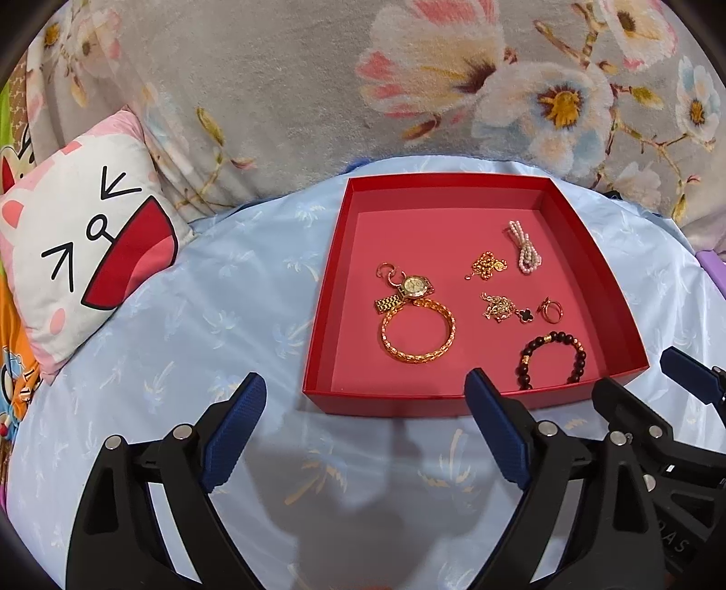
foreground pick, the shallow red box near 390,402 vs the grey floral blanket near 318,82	the shallow red box
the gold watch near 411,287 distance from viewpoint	23.5 centimeters
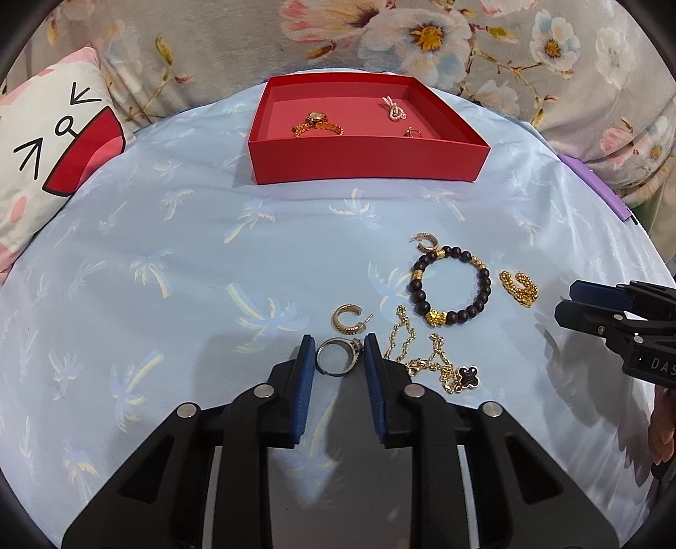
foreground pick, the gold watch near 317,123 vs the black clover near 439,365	the black clover
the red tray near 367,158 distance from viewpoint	22.0 centimeters
